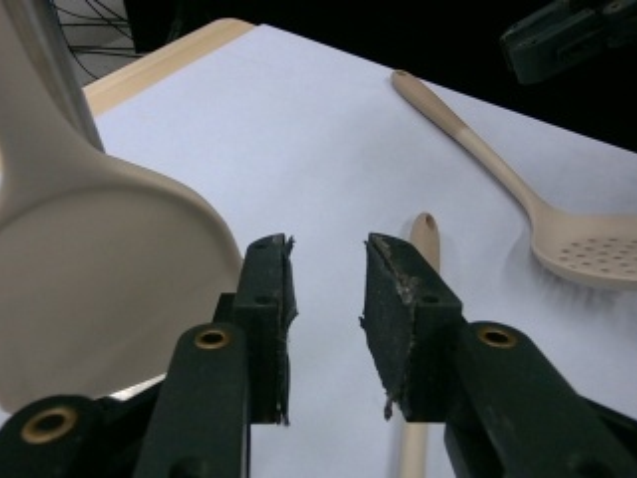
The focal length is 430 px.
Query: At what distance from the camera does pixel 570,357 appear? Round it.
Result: Looks like 28 cm.
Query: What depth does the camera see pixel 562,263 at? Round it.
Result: Depth: 30 cm.
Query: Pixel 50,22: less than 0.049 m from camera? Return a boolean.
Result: False
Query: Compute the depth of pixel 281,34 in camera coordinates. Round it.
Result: Looks like 54 cm.
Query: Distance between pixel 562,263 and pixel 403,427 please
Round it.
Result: I get 16 cm.
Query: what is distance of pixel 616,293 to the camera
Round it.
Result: Maybe 32 cm.
